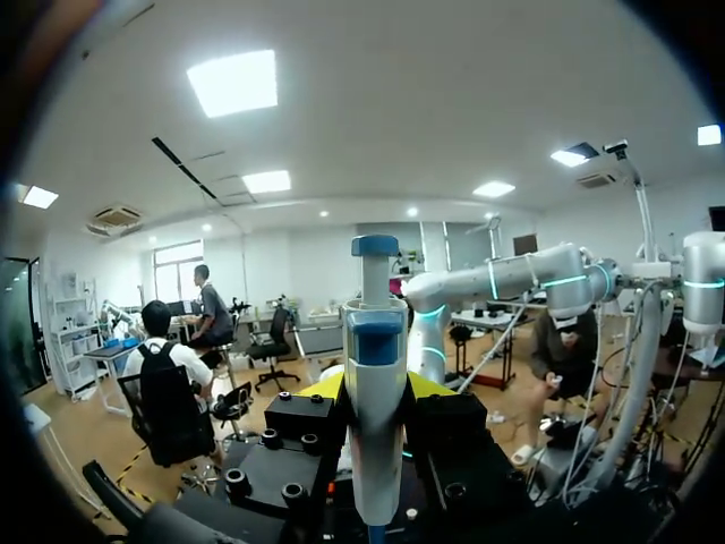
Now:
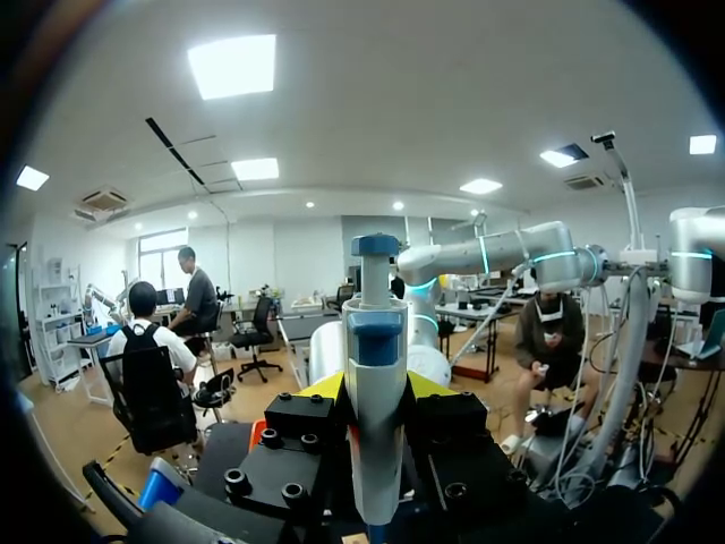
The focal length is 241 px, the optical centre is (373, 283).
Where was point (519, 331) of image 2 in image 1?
[534, 340]
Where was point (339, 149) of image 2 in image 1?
[349, 159]
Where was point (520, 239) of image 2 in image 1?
[529, 264]
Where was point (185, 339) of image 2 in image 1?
[201, 353]
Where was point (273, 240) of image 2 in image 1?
[289, 250]
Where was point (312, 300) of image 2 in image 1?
[328, 310]
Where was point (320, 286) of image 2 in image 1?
[336, 295]
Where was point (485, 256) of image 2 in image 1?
[493, 284]
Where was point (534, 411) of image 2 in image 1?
[548, 420]
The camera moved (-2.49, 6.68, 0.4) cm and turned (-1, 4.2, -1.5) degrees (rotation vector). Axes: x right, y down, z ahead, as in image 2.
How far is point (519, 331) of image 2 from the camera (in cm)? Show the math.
Match in image 1: (534, 340)
Lens distortion: too large to triangulate
Depth by eye ~ 145.0 cm
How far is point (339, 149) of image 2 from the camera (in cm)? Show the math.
Match in image 1: (349, 159)
Lens distortion: too large to triangulate
Depth by eye ~ 249.4 cm
